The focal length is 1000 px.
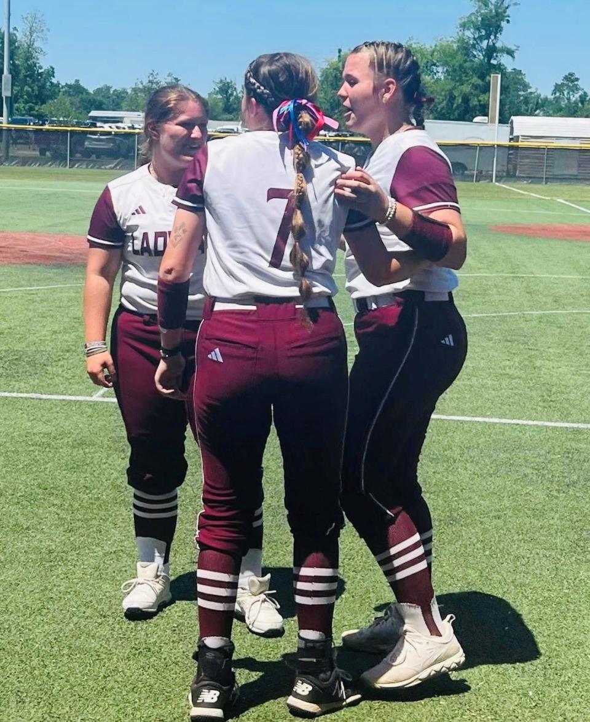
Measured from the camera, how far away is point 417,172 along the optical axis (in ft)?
11.5

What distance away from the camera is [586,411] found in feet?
24.5

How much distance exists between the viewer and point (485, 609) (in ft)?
14.0

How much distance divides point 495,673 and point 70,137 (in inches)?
1537

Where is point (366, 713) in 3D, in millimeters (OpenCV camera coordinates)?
(247, 1215, 3443)

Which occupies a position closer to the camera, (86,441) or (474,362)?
(86,441)

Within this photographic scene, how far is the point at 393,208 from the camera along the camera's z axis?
3311 mm

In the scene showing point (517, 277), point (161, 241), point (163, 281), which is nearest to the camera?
point (163, 281)

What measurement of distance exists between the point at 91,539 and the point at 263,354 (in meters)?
2.09

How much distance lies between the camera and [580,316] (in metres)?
11.3

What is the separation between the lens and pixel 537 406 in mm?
7551

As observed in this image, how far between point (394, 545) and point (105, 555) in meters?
1.67

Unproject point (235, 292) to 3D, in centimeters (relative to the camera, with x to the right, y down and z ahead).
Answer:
(-19, -22, 323)

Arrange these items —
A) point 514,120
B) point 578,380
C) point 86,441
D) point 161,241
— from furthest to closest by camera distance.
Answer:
1. point 514,120
2. point 578,380
3. point 86,441
4. point 161,241

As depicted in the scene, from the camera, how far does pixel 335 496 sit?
11.2 ft

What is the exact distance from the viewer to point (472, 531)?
5.12 meters

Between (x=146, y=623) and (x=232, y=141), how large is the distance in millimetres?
1996

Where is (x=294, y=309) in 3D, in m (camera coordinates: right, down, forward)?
(0.00, -0.17, 3.23)

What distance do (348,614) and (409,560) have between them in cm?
69

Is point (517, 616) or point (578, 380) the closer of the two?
point (517, 616)

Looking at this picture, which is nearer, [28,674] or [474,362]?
[28,674]

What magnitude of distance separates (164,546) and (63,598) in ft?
1.56

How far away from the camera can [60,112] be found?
79250 millimetres
